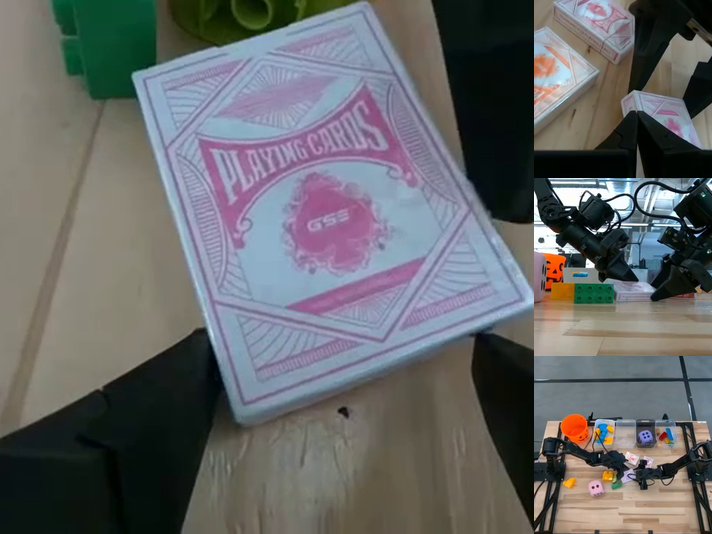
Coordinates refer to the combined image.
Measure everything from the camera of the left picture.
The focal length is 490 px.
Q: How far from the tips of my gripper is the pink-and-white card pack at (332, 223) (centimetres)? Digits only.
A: 2.9
